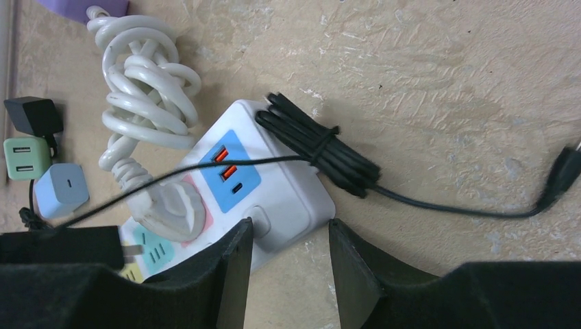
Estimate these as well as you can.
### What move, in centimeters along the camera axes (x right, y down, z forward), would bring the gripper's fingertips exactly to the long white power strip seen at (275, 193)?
(-0.8, -1.4, -0.5)

